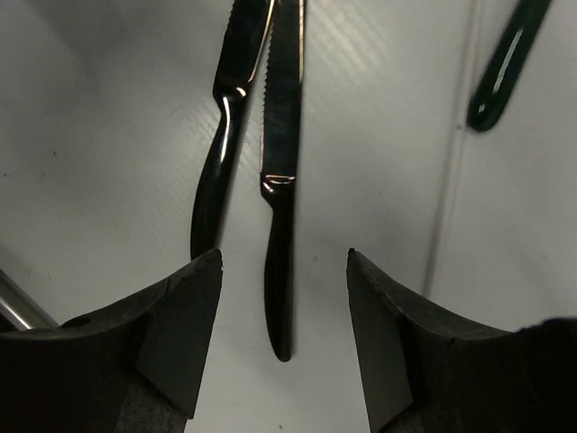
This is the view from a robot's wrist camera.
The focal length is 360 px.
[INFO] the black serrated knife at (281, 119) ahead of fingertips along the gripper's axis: 7 centimeters
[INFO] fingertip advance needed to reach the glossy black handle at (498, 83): 6 centimeters
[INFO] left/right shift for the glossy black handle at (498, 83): 10 centimeters to the right
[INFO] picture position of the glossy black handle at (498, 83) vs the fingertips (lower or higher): higher
